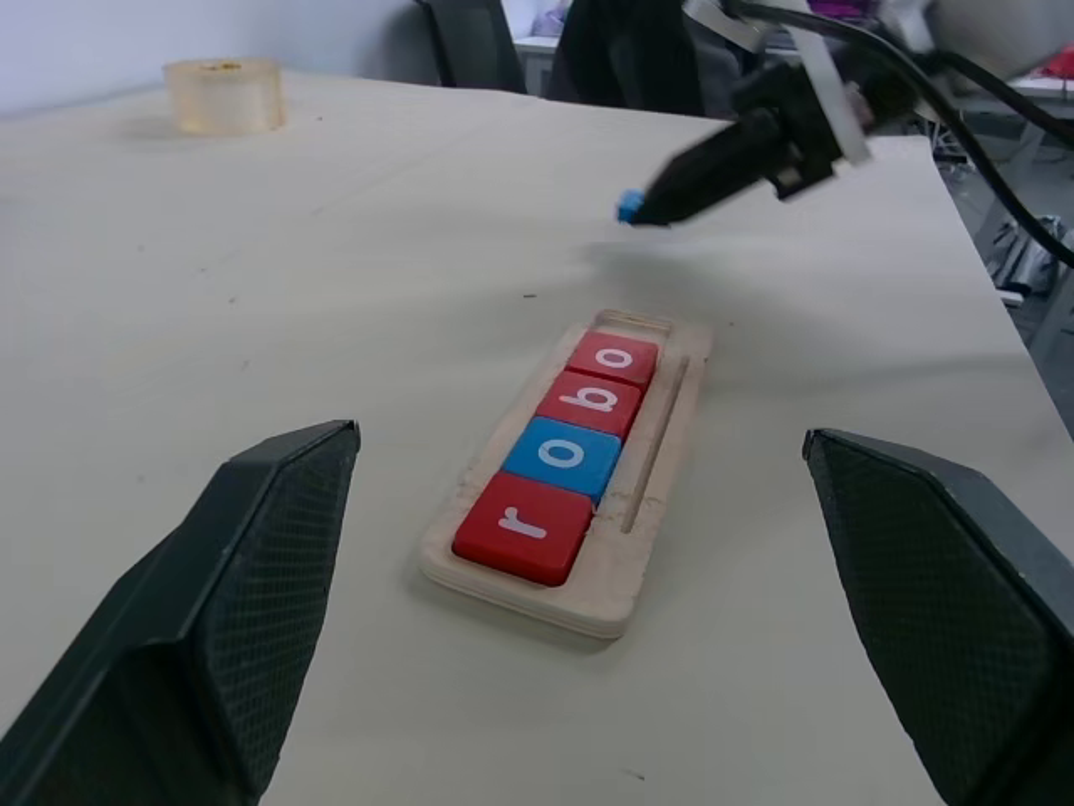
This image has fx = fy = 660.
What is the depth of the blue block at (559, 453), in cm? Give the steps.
Real size ≈ 3.0 cm
Edge pixels: (519, 439), (611, 472)
Size in pixels = sqrt((611 - 519)^2 + (472 - 439)^2) = 98 px
Depth = focal length * real size / size in pixels = 660 * 3.0 / 98 = 20.2 cm
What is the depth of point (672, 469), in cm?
20.2
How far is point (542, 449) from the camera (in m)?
0.200
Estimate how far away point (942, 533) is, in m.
0.070
